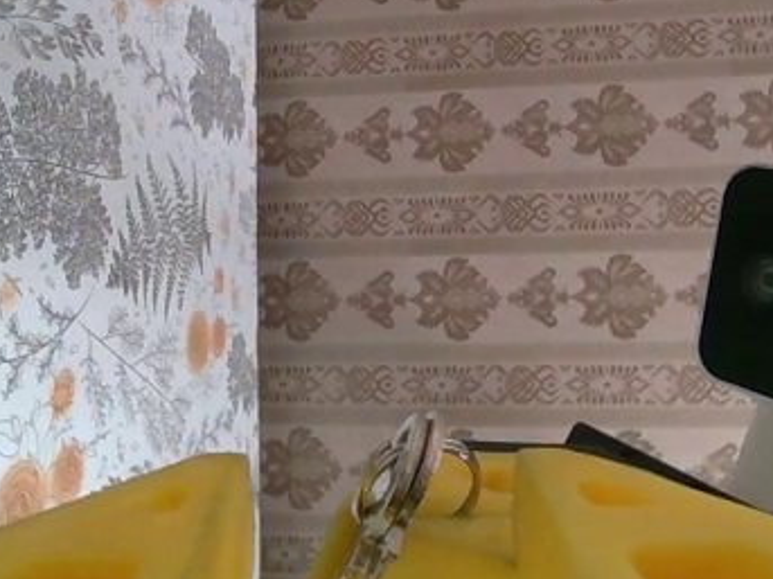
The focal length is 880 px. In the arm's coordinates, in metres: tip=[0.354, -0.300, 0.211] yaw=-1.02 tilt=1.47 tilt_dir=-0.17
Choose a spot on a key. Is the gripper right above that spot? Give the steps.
Key: at (368, 553)
Going straight down, the gripper lands: left of the picture
Gap right in the picture ~ 0.005 m
Gap up in the picture ~ -0.007 m
Picture right, in the arm's axes = (cos(yaw), sin(yaw)) = (cos(-1.02), sin(-1.02)) = (0.523, -0.852)
Picture up, in the arm's axes = (-sin(yaw), cos(yaw)) = (0.852, 0.523)
Move = gap right * picture right + gap up * picture up = 0.005 * (0.523, -0.852) + (-0.007) * (0.852, 0.523) = (-0.003, -0.008) m
Target = tip + move = (0.354, -0.300) + (-0.003, -0.008) = (0.351, -0.308) m
Length of the move = sqrt((-0.003)**2 + (-0.008)**2) = 0.009 m
Lined up (within 0.02 m)? 0.009 < 0.02, so yes
